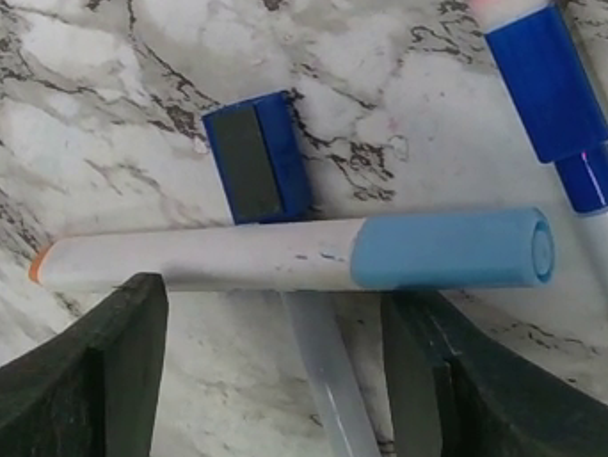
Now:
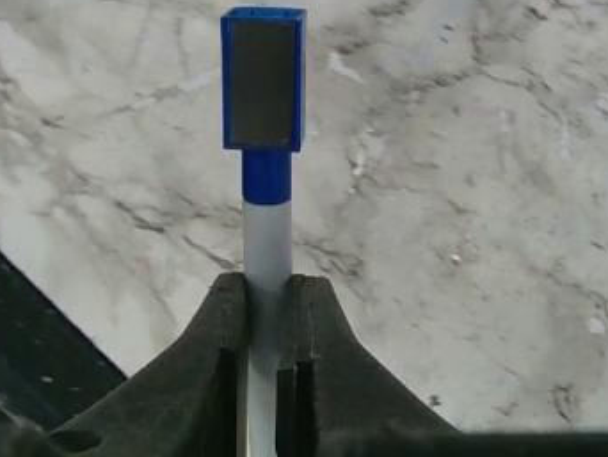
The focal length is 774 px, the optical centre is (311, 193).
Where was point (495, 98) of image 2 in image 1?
out of view
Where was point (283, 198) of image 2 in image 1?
moved
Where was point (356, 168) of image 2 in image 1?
out of view
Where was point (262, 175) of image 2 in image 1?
moved
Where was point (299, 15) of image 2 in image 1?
moved
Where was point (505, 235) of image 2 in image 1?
out of view
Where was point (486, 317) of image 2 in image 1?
out of view
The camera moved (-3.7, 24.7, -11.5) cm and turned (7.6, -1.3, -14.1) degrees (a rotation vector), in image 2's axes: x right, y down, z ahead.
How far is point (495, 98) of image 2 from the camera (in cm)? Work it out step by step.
Same point in image 1: out of view, so can't triangulate
Depth ≈ 26.9 cm
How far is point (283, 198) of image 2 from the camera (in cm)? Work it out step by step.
Same point in image 1: it moved, so can't triangulate
Depth ≈ 13.5 cm
